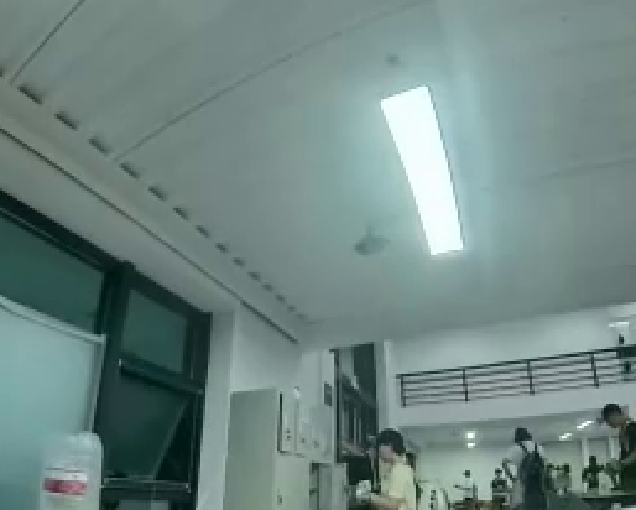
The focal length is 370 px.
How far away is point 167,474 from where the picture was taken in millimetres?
2311

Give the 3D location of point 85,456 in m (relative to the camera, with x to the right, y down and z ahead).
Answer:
(-0.928, 0.779, 1.156)

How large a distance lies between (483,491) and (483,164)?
5342 millimetres

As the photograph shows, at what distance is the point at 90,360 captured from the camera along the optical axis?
1930 mm

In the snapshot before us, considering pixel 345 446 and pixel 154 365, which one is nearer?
pixel 154 365

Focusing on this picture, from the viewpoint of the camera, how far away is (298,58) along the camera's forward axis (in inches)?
67.70

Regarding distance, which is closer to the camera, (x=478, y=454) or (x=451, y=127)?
(x=451, y=127)

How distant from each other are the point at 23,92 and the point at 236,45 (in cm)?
107.7

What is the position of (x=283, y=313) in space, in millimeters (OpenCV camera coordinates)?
(-326, 553, 3632)

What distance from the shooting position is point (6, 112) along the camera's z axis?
58.24 inches

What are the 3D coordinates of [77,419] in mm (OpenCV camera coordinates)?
(-1366, 889, 1701)

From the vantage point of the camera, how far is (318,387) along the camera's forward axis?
4180mm

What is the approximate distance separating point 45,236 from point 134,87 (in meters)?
1.031

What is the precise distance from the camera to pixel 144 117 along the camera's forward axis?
1.863m

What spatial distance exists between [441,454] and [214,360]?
481.3 centimetres

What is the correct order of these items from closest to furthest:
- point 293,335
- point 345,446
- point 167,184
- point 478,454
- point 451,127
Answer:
point 451,127
point 167,184
point 293,335
point 345,446
point 478,454

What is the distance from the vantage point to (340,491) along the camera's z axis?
2702 mm

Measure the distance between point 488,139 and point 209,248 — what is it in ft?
6.296

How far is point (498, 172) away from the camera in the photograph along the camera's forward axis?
231.6cm

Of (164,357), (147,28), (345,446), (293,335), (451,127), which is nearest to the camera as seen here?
(147,28)

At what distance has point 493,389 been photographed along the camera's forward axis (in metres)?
6.150

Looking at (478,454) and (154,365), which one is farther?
(478,454)

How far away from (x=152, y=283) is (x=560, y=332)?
6835 mm
